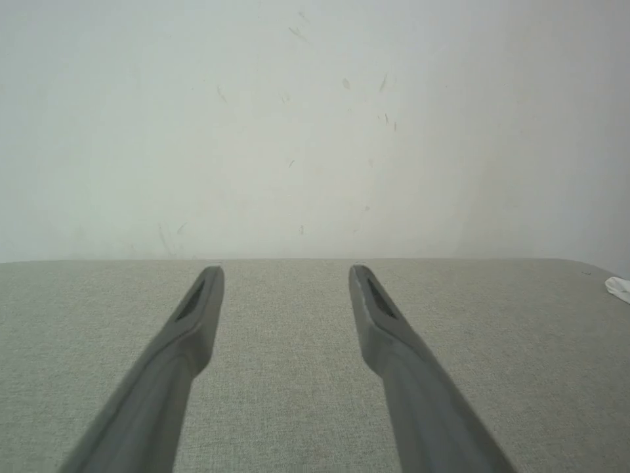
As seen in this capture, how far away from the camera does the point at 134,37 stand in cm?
45.1

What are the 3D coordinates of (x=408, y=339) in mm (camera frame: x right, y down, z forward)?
(22, 24, 77)

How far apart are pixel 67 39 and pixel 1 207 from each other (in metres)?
0.319

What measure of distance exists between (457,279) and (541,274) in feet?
0.541

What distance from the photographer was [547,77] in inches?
23.05

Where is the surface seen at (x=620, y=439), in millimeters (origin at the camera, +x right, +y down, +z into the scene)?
(232, 155, 247)

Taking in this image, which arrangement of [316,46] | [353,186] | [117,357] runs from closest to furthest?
1. [117,357]
2. [316,46]
3. [353,186]

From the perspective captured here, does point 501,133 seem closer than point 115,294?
No

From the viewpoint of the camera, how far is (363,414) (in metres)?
0.246

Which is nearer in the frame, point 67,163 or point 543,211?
point 67,163

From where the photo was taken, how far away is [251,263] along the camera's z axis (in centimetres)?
47.0

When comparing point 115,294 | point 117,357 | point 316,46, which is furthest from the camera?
point 316,46

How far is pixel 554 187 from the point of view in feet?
2.267

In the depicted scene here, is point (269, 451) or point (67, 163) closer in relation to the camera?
point (269, 451)

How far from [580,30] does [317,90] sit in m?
0.481

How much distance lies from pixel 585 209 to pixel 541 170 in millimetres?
170

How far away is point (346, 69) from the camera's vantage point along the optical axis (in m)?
0.520

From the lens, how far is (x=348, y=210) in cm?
63.3

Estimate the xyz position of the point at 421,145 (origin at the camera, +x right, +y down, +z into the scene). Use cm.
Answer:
(19.4, -16.7, 59.9)

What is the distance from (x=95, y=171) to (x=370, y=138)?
0.478 m

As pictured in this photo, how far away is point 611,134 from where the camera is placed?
2.161 ft

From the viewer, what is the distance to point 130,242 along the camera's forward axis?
0.592 metres

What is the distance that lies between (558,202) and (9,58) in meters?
1.032
